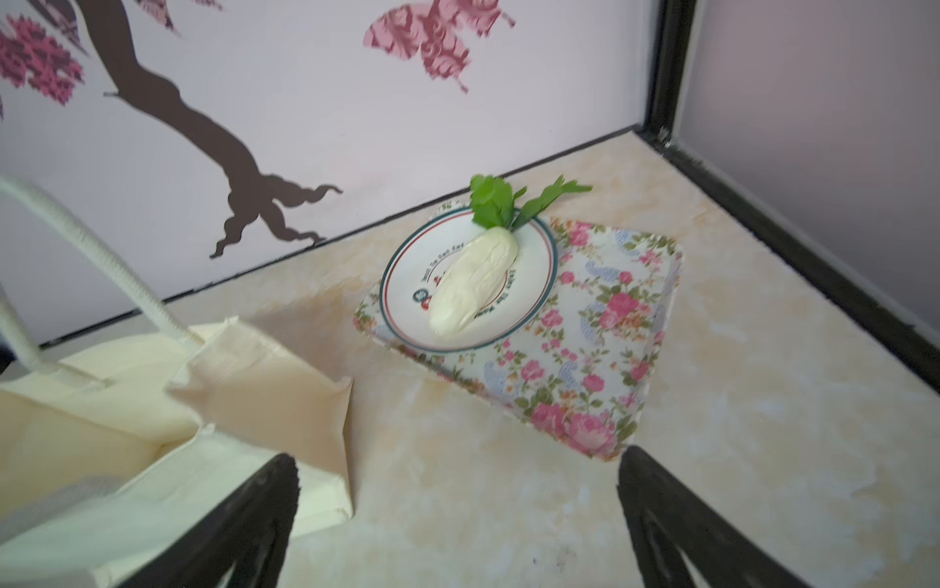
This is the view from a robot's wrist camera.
A gripper closing on the white radish at <471, 282> needs an opening of about 5 centimeters.
From the viewpoint of this photo, the bag is 29 centimeters away.
Measured end to end, the white radish at <471, 282> is approximately 13 centimeters.
